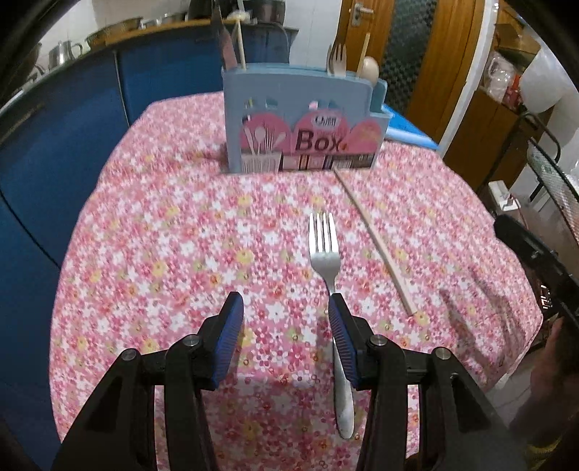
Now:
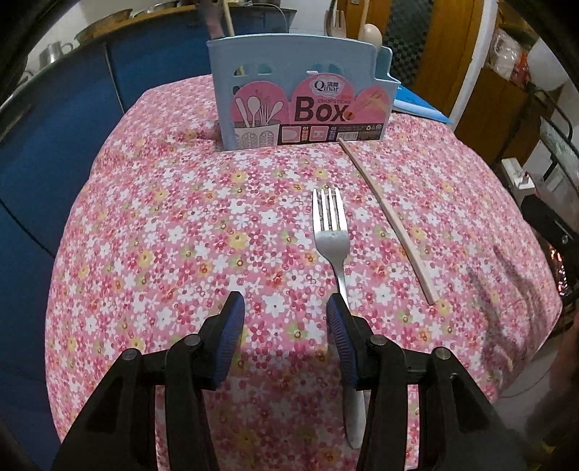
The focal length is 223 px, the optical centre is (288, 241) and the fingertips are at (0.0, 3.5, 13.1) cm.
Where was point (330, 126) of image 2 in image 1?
[326, 155]
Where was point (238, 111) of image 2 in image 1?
[245, 140]
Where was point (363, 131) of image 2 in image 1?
[356, 160]
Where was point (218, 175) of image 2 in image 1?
[226, 197]
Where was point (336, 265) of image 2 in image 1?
[328, 280]
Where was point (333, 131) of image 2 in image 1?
[329, 160]
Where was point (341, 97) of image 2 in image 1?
[338, 131]
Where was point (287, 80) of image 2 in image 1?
[291, 114]
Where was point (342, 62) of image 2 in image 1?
[340, 99]
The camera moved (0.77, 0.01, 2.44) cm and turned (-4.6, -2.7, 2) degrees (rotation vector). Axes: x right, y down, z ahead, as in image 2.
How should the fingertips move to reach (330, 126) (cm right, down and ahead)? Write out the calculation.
Same point in image 1: (326, 155)
Lens distortion: too large to triangulate
Depth ≈ 19.7 cm
Right of the camera ≈ 4.1 cm
Down from the camera ≈ -11.4 cm
Offset = (right, down, depth) − fingertips = (4.1, -11.4, 19.7) − (0.0, 3.5, 13.1) = (4.1, -14.9, 6.6) cm
Would closing now pinch that exact spot? no
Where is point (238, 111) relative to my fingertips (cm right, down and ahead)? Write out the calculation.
Same point in image 1: (245, 140)
Lens distortion: too large to triangulate
Depth ≈ 17.0 cm
Right of the camera ≈ -4.5 cm
Down from the camera ≈ -11.5 cm
Offset = (right, down, depth) − fingertips = (-4.5, -11.5, 17.0) − (0.0, 3.5, 13.1) = (-4.5, -15.0, 3.9) cm
Would closing now pinch that exact spot? no
